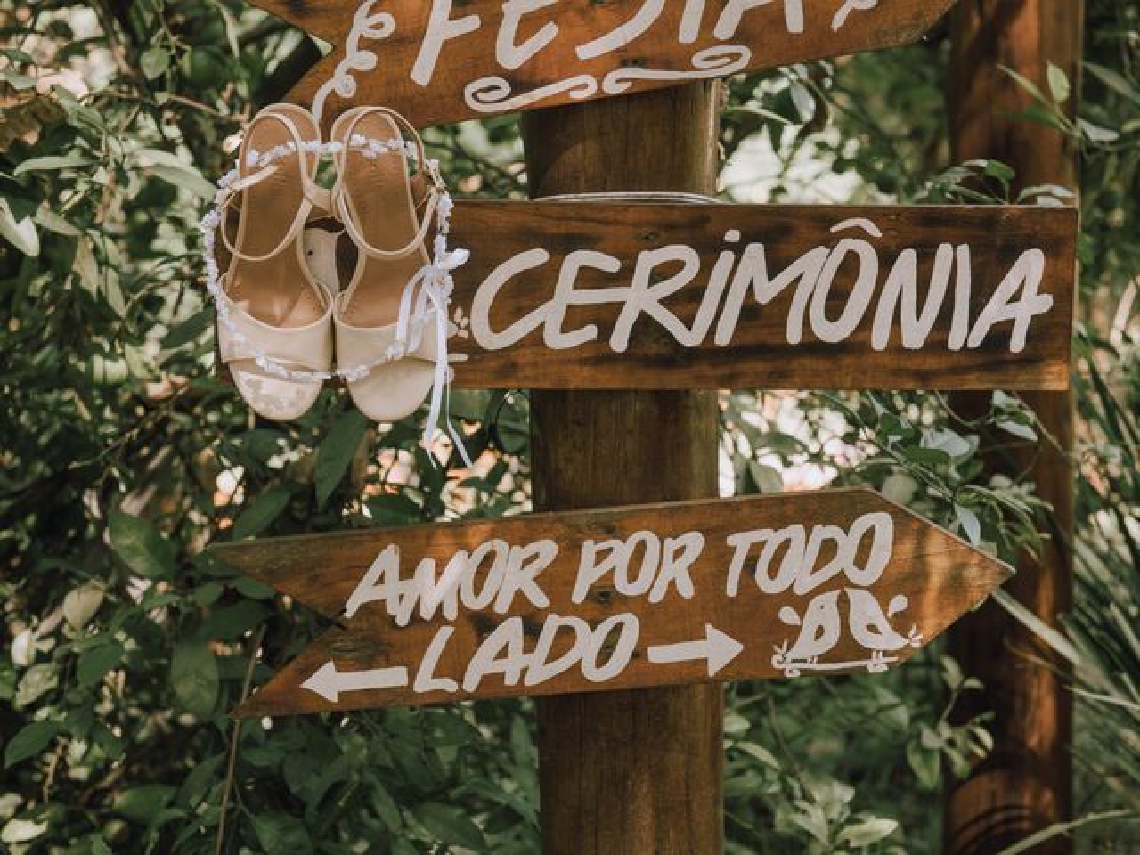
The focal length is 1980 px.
1. Is the breadth of the white high-heeled sandal @ (392, 275) smaller than 0.2 metres? (yes/no)
Yes
2. Before I go further, how long is the white high-heeled sandal @ (392, 275)?
0.24 metres
3. depth of the wooden arrow sign @ (615, 597)
1.51 metres
